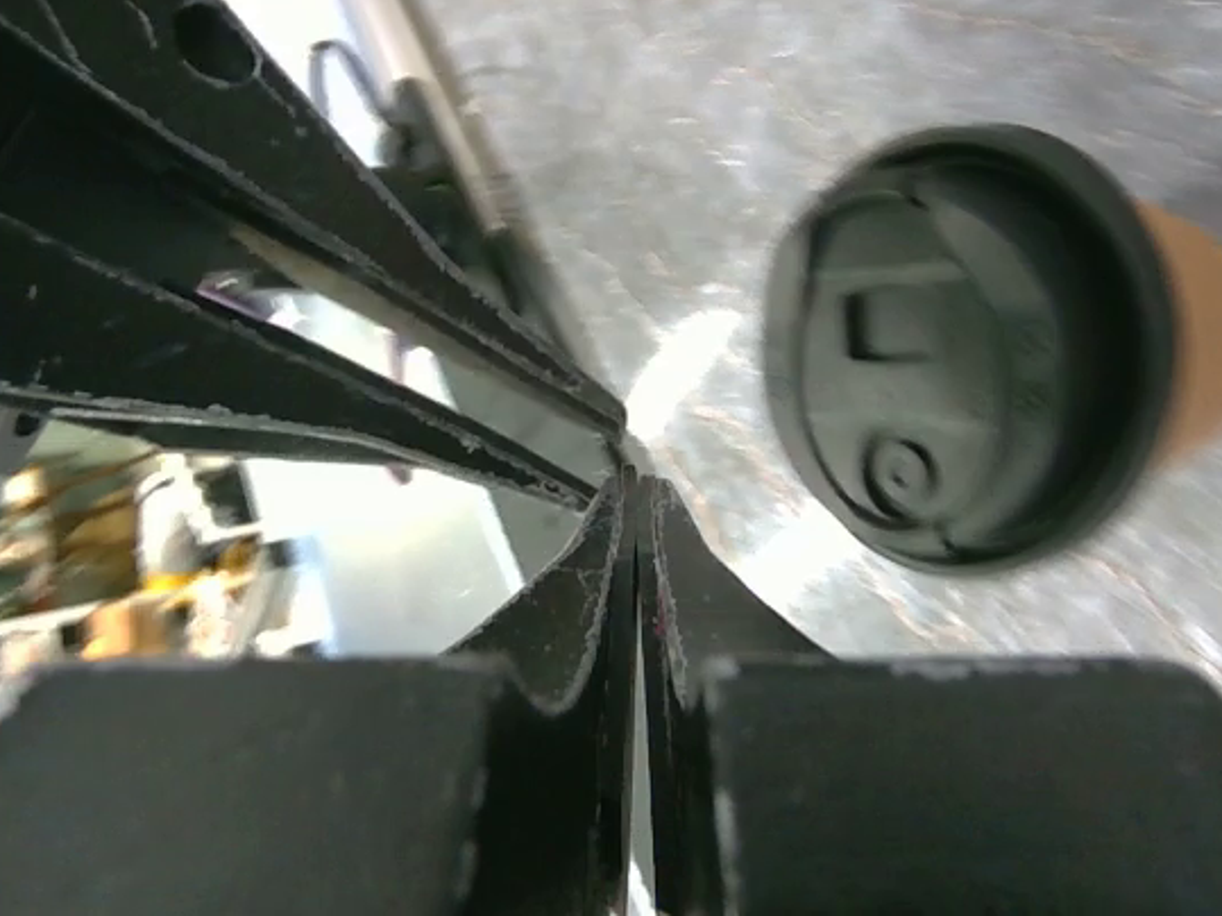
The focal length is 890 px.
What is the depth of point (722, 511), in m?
0.369
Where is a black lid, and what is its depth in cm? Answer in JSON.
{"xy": [969, 314], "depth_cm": 15.3}
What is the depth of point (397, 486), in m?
0.639
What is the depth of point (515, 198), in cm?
48.1
